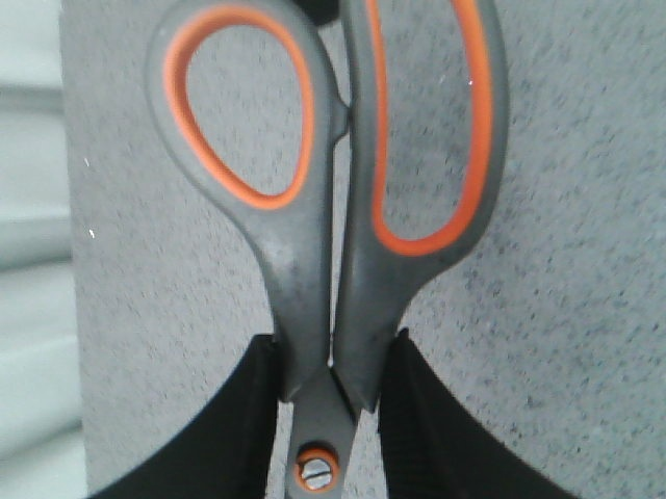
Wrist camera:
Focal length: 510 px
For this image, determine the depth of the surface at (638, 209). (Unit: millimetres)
259

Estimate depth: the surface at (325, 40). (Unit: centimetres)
33.5

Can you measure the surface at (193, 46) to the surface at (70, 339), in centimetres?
44.0

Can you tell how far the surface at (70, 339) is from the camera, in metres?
0.468

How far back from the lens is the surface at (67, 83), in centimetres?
46.0

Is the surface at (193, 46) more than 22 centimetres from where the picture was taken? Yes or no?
no

